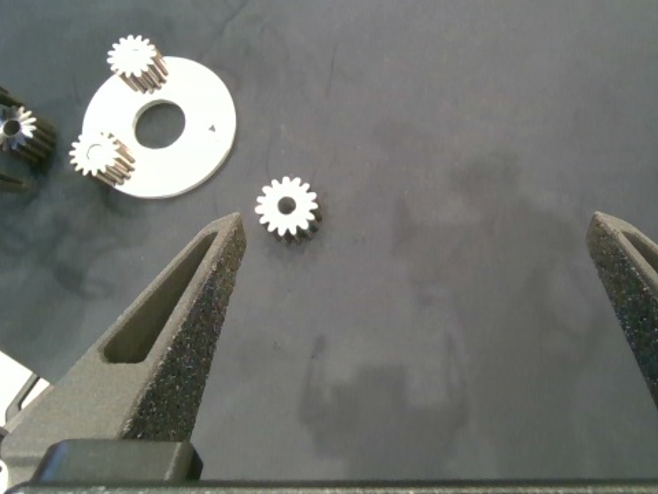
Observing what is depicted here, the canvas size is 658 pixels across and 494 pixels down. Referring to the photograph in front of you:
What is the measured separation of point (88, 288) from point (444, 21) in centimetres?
40.7

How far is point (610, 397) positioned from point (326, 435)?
0.228m

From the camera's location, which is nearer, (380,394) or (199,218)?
(380,394)

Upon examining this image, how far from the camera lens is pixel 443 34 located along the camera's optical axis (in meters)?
0.419

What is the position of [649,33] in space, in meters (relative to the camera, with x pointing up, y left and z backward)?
(0.207, -0.309, -0.397)

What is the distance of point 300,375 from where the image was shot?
364mm

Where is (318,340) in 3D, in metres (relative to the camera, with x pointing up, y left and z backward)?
(-0.077, 0.007, -0.368)

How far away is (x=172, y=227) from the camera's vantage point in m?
0.404

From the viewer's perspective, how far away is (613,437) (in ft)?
1.066

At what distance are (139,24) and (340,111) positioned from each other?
0.223 meters

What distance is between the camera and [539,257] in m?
0.362

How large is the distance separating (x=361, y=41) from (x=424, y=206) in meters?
0.176

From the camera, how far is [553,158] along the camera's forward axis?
0.380m

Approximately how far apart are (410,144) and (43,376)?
14.38 inches

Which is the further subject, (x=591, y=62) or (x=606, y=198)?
(x=591, y=62)

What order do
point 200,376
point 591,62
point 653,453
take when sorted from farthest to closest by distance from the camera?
point 591,62
point 653,453
point 200,376

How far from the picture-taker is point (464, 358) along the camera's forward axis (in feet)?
1.154

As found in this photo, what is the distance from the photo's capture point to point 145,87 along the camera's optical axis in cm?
42.3

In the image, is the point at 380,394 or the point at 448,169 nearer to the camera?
the point at 380,394

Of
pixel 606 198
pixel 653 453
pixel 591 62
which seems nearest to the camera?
pixel 653 453

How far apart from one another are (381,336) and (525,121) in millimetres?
235

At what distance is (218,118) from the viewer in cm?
41.4

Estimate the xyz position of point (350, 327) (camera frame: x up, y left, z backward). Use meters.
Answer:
(-0.066, -0.018, -0.368)
